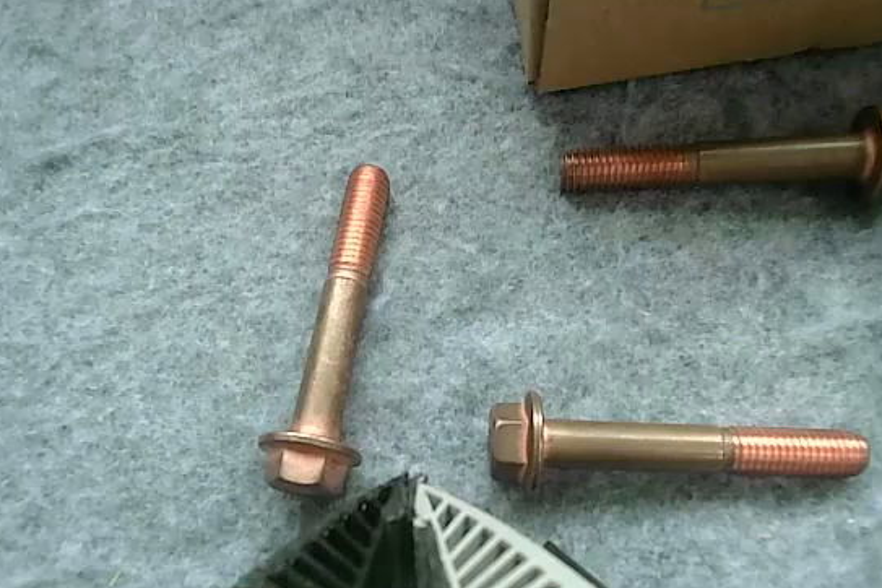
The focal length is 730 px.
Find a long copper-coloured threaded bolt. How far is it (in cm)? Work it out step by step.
Location: (530, 444)
Edges: (489, 441), (814, 429)
Span in the image = sqrt((814 - 489)^2 + (441 - 429)^2) = 325 px
Physical span: about 6.6 cm
Depth = focal length * physical span / span in the image = 730 * 6.6 / 325 = 14.8 cm
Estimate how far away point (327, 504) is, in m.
0.153
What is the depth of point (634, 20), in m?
0.156
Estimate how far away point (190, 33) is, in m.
0.186
